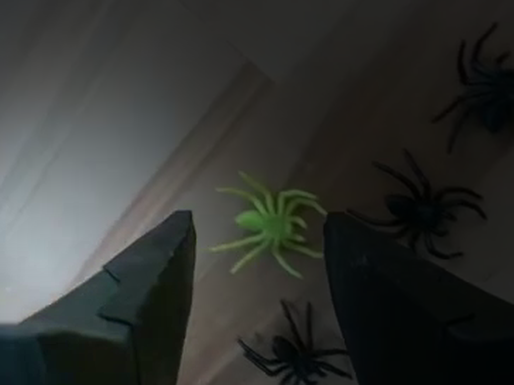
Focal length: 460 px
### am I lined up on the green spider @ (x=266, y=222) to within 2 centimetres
Yes

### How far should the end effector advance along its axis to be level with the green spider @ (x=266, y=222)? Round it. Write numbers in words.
Two centimetres

